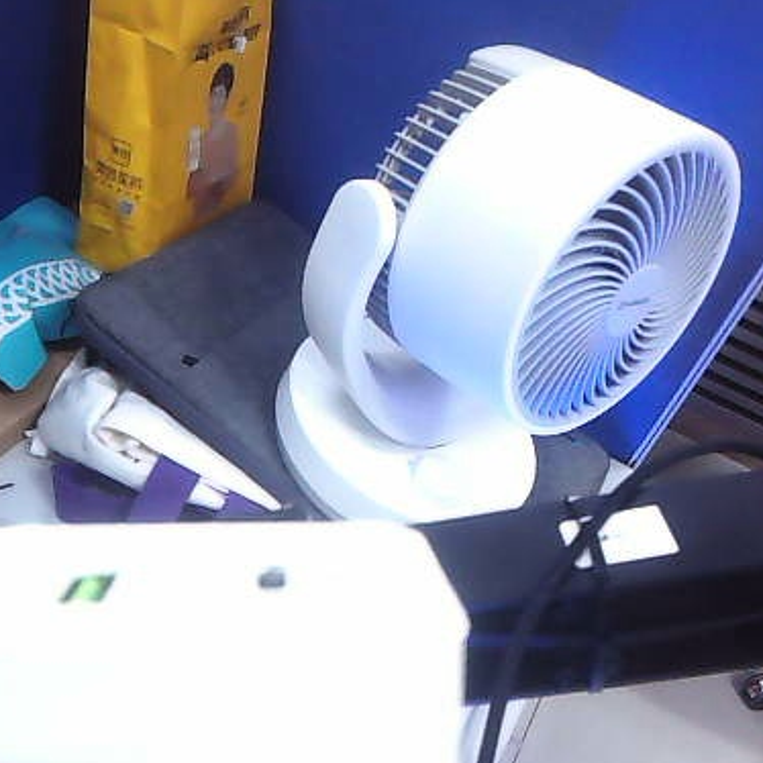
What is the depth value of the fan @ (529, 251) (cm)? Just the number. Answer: 47.7
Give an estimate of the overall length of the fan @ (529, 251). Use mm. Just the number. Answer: 322
